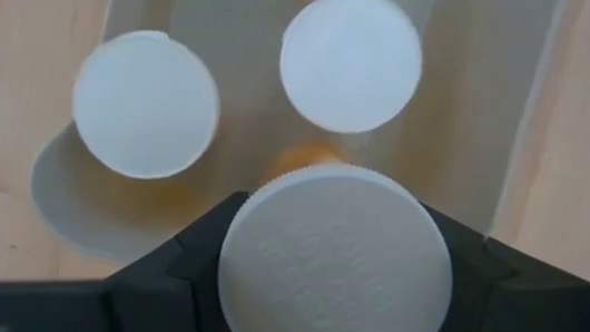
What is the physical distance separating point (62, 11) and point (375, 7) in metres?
0.151

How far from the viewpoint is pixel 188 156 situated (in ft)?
0.362

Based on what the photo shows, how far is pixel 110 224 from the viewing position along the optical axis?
11.9 centimetres

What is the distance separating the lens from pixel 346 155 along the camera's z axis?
0.183m

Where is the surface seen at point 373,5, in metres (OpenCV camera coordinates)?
(0.025, -0.052, 0.115)

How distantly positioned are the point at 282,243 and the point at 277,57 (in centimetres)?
12.5

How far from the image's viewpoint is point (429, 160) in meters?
0.186

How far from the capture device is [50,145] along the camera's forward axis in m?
0.102

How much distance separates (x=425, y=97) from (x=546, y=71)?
2.48 inches

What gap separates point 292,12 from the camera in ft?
0.570

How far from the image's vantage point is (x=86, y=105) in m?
0.106

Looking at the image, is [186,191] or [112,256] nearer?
[112,256]

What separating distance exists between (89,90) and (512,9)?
19.5 centimetres

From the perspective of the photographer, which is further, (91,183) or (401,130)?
(401,130)

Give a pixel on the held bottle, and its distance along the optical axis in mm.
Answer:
(334,264), 70 mm

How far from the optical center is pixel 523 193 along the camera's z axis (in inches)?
7.58

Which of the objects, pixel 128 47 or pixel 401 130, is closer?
pixel 128 47

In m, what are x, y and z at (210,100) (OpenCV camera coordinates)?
(-0.026, -0.020, 0.109)
